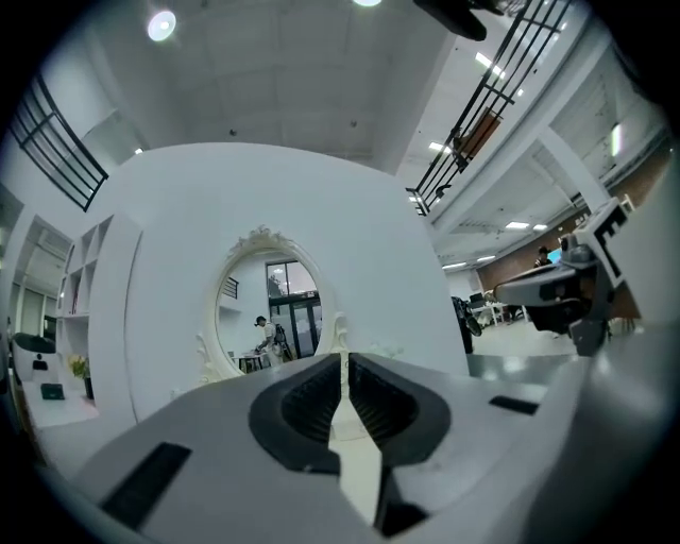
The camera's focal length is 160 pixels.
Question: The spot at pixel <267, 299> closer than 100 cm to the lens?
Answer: yep

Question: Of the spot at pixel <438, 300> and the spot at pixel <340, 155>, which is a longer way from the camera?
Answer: spot at pixel <340, 155>

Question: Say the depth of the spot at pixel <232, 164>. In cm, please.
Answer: 92.1

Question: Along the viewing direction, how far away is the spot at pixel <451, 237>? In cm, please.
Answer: 307.8

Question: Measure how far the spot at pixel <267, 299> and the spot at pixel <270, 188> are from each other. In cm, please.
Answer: 66.5

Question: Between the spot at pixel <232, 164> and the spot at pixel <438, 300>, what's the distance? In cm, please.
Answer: 163.4

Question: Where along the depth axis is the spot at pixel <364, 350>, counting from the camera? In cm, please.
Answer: 62.2

